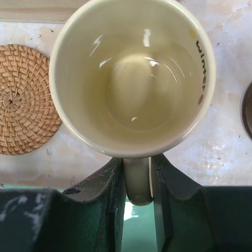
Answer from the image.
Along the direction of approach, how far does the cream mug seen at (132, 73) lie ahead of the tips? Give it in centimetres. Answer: 3.6 cm.
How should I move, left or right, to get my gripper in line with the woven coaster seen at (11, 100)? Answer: Left.
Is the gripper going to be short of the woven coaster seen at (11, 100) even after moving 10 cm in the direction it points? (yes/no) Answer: No.
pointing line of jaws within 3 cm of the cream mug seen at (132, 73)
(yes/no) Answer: No.
